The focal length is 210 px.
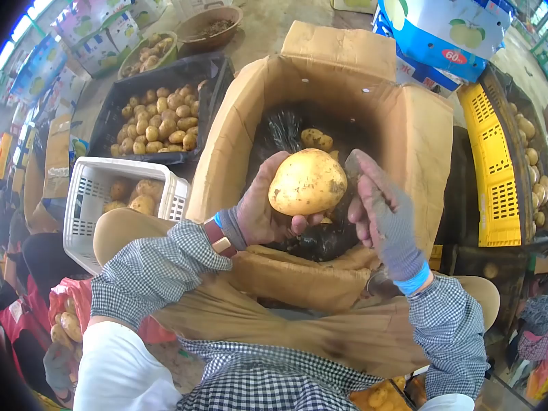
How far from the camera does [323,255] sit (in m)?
0.484

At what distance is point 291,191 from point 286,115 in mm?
376

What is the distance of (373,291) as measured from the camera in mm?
545

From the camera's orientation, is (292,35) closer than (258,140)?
Yes

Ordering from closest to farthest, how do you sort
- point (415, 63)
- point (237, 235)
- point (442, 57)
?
1. point (237, 235)
2. point (442, 57)
3. point (415, 63)

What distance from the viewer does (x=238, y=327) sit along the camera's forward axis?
344 mm

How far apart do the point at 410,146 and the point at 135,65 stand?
119.6 centimetres

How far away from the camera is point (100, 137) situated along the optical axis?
636 mm

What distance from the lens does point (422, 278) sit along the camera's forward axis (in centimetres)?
19.9

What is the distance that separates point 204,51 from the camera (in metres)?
0.847

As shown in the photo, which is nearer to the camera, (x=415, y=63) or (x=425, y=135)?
(x=425, y=135)

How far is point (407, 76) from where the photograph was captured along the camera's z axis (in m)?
0.474

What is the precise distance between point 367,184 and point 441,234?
535 millimetres

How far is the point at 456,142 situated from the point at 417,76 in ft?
0.835

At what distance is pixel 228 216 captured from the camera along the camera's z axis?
0.909 feet

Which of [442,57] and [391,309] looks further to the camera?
[442,57]

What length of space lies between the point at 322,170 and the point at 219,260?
0.168m

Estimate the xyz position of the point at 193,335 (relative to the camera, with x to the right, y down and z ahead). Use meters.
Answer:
(-0.162, 0.253, 0.334)

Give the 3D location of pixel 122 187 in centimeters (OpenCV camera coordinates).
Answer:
(-60.2, -6.8, 67.8)

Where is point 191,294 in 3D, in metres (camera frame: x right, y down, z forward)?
(-0.146, 0.154, 0.327)

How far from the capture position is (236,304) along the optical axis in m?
0.372

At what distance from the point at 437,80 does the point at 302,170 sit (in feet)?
2.013

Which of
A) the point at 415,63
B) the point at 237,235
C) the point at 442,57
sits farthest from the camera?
the point at 415,63
